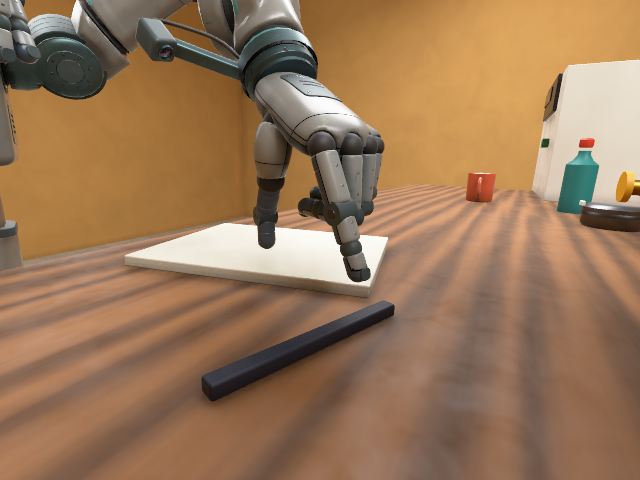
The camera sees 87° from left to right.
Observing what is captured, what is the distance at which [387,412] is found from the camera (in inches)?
6.35

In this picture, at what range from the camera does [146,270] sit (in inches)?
13.64

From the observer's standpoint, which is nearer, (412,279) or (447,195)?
(412,279)

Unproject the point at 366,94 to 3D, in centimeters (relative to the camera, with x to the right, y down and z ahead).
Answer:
(55.5, -173.6, 402.1)

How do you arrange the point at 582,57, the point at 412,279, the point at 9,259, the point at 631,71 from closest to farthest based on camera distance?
the point at 412,279
the point at 9,259
the point at 631,71
the point at 582,57

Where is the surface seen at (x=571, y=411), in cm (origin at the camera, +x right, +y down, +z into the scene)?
(12.4, 8.4, 16.6)

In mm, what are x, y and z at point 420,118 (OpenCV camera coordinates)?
(1130, -1366, 3790)

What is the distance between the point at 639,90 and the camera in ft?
3.215

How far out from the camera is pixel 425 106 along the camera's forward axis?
3742 mm

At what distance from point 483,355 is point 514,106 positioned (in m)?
3.903

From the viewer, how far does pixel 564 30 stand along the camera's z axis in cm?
306.9

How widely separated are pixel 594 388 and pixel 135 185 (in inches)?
162.08

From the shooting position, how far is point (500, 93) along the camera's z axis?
3.391 m

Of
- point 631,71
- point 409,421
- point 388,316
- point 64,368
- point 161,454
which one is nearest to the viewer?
point 161,454

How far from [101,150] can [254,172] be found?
2.091m

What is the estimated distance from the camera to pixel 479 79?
135.93 inches

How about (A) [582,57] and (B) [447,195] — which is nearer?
(B) [447,195]

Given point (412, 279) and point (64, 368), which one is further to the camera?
point (412, 279)

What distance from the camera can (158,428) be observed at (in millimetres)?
148

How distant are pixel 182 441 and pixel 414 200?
981 millimetres

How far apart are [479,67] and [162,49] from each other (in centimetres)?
397.7

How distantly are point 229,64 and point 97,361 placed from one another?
0.226m

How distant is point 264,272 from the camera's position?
316mm
